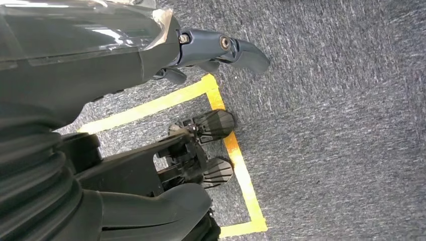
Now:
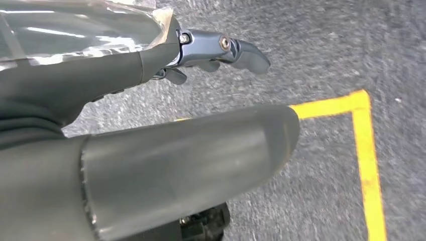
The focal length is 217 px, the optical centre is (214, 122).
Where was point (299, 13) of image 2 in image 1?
out of view
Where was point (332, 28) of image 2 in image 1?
out of view
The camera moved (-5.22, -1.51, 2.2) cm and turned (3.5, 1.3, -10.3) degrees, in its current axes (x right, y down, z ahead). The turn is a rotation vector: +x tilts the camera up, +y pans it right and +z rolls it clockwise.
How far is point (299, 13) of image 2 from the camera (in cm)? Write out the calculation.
Same point in image 1: out of view, so can't triangulate
Estimated depth ≈ 20.1 cm
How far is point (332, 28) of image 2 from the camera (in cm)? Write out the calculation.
Same point in image 1: out of view, so can't triangulate
Estimated depth ≈ 19.6 cm
